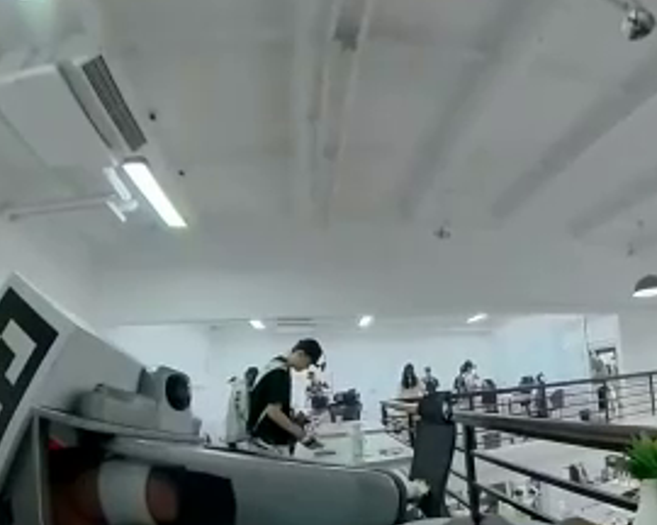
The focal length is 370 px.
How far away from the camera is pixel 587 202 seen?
445.3cm

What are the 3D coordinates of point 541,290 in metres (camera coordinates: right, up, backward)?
(3.189, -0.341, -4.987)

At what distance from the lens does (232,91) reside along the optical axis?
127.17 inches

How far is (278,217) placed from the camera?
206.15 inches

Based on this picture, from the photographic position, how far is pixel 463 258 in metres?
5.100

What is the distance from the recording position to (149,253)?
5.150 meters

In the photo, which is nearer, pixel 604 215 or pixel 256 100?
pixel 256 100

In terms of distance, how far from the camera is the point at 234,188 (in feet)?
15.082

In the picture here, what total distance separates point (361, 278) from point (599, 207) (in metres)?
3.688

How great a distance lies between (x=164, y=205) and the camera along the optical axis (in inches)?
141.42

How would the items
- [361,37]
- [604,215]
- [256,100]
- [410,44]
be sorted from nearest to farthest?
[361,37]
[410,44]
[256,100]
[604,215]

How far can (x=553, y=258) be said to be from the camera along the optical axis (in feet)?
16.636

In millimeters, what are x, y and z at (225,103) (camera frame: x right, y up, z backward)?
(-937, 1364, -3359)

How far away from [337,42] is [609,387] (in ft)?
20.671

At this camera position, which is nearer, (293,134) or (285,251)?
(293,134)

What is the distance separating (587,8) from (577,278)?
167.01 inches

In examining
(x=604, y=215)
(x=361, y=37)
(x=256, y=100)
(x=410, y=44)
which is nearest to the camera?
(x=361, y=37)

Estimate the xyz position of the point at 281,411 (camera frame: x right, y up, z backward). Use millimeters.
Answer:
(-369, -1006, -2527)

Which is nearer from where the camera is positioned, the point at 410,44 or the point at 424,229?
the point at 410,44

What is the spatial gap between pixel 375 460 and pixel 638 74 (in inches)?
154.44

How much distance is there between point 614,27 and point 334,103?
2.343 meters

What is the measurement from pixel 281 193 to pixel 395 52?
2.289 metres

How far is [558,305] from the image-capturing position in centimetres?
492.4
